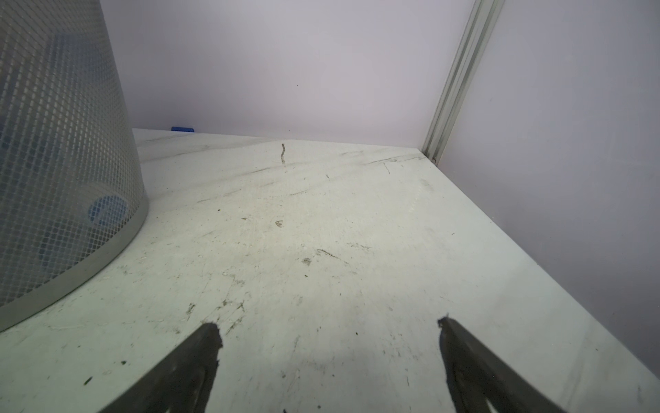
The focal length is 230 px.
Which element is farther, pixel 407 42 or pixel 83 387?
pixel 407 42

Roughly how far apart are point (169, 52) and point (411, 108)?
0.438 metres

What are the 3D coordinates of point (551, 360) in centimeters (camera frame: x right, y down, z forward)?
(17.0, 11.4, 17.5)

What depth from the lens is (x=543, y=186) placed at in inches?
12.34

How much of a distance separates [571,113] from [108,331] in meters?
0.494

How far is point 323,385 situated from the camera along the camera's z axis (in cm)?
14.3

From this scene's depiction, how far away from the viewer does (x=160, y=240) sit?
0.211 metres

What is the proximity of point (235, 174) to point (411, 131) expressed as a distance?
1.242ft

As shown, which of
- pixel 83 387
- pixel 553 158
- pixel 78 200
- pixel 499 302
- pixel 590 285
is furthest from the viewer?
pixel 553 158

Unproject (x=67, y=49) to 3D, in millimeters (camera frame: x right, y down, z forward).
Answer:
(-148, -80, 132)

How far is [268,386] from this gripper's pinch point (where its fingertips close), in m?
0.077

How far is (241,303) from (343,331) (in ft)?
0.260

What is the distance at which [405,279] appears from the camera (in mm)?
214

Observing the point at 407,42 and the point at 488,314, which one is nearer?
the point at 488,314

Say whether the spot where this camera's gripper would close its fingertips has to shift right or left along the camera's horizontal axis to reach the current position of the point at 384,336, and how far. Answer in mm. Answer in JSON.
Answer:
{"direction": "right", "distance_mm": 44}

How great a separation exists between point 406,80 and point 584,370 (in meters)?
0.430

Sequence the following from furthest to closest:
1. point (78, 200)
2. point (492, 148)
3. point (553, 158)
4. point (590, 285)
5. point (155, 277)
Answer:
point (492, 148)
point (553, 158)
point (590, 285)
point (155, 277)
point (78, 200)

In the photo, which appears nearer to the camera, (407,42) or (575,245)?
(575,245)

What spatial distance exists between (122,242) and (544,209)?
480mm

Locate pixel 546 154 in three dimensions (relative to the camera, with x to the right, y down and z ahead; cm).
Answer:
(29.5, -5.6, 31.0)

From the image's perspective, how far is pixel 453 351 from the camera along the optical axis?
0.084 metres

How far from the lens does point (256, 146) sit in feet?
1.273

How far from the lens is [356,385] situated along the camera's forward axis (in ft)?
0.477

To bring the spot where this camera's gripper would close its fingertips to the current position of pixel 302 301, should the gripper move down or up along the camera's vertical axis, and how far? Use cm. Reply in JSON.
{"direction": "down", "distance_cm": 2.5}

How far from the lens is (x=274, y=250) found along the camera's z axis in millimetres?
221

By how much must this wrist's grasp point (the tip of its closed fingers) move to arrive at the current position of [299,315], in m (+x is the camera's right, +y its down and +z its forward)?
(-0.019, 0.031, 0.081)

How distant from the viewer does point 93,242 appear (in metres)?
0.169
